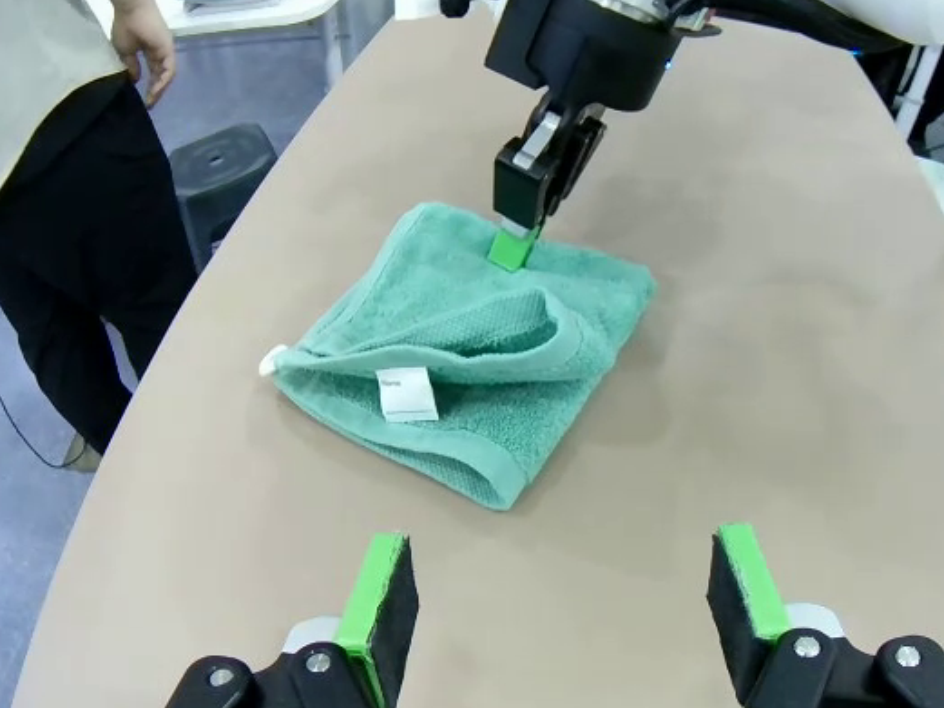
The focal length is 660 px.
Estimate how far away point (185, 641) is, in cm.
26.7
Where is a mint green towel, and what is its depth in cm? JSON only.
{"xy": [517, 346], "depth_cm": 36.4}
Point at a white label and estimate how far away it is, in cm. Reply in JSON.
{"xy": [404, 388], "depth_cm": 34.1}
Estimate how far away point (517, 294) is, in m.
0.370
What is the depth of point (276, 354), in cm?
36.2
